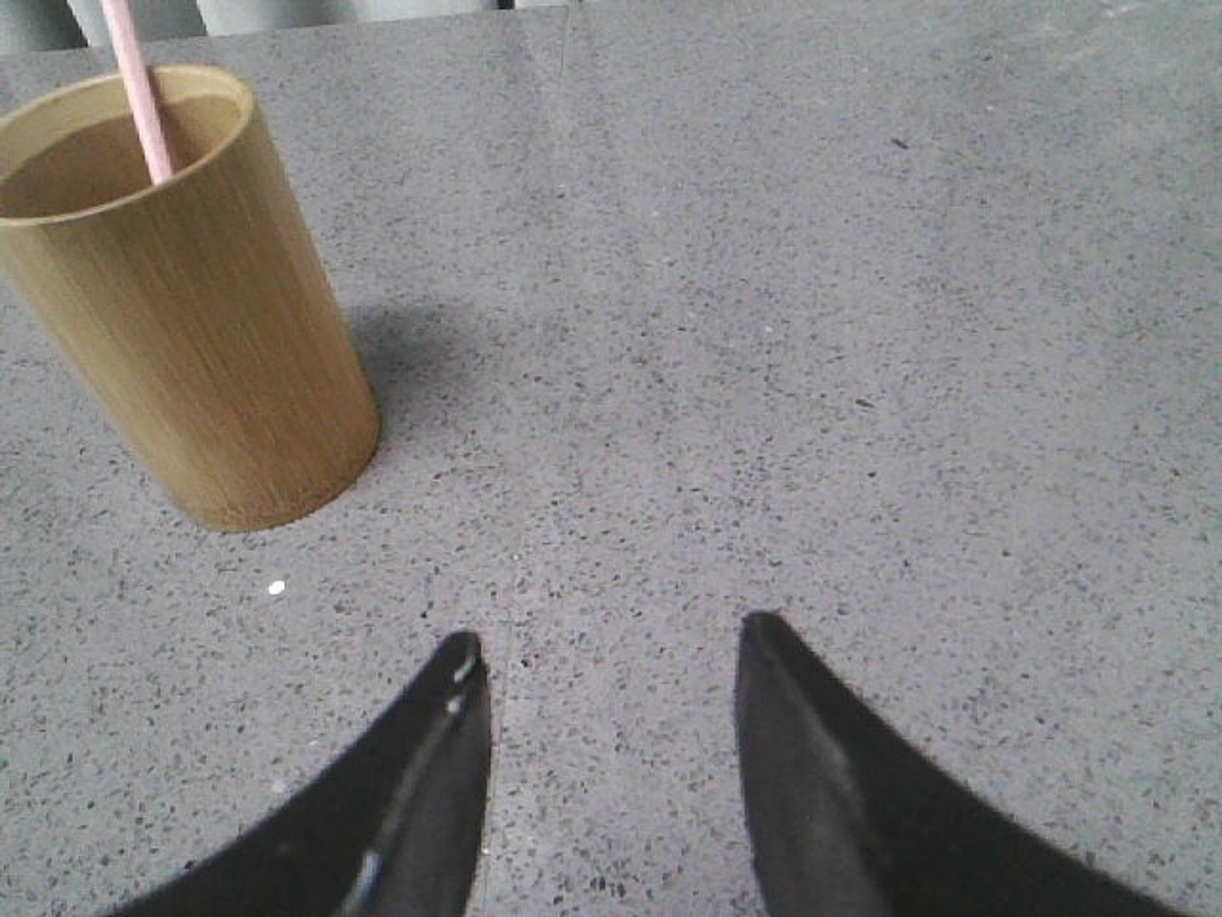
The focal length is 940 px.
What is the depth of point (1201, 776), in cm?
23.9
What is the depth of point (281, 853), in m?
0.069
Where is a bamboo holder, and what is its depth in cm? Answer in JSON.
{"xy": [180, 291], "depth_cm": 24.9}
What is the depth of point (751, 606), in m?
0.285
